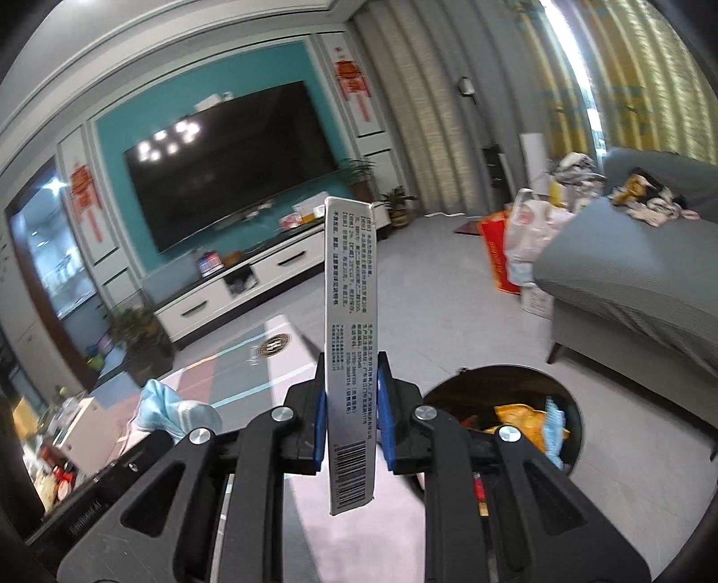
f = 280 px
> camera to point (235, 389) longer than camera to point (514, 187)?
1) Yes
2) No
2) No
> What's the camera's distance to point (590, 315)?
1) 20.0 inches
2) 37.6 inches
3) 10.7 inches
1) 20.0 inches
> camera to point (580, 306) distance pls
1) 10.4 inches
2) 19.3 inches
2) 19.3 inches
> closest to cam between point (308, 154) and point (450, 324)?
1) point (308, 154)
2) point (450, 324)
2) point (450, 324)
